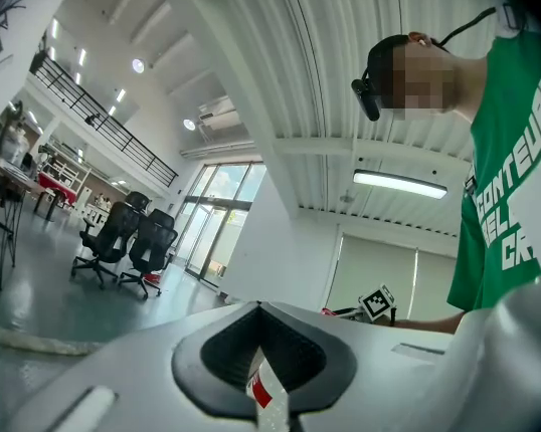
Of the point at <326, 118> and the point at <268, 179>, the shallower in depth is the point at <326, 118>.
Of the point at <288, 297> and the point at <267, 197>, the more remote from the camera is the point at <267, 197>.
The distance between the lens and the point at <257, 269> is 330 centimeters.
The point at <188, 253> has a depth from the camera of 462 centimeters.
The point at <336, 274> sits 290 centimeters from the camera.
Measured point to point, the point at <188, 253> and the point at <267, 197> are 327 centimeters apart.
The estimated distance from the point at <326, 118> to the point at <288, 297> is 305 centimeters.
